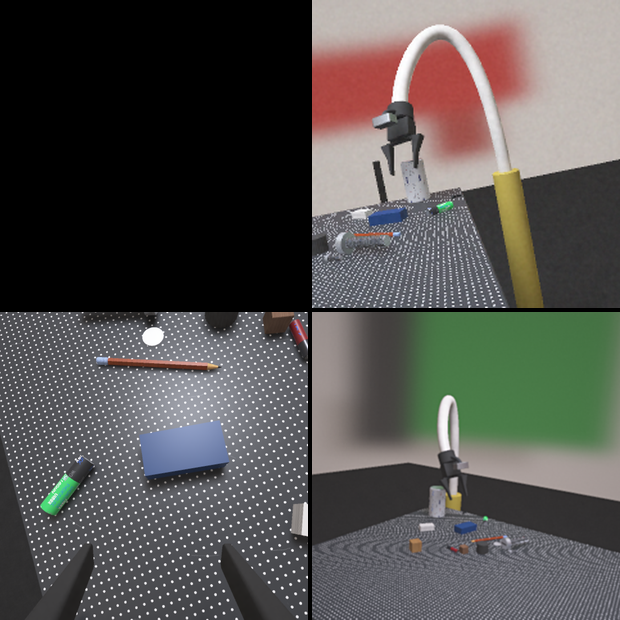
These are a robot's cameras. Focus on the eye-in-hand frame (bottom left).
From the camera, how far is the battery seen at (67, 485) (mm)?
That's 216 mm.
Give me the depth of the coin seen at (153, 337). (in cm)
Close to 25.9 cm.
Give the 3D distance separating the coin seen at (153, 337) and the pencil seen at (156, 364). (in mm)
~42 mm
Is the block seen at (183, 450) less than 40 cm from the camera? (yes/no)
yes
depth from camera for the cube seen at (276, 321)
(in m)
Somewhere near 0.229 m.
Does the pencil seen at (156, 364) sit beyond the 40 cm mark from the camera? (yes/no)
no
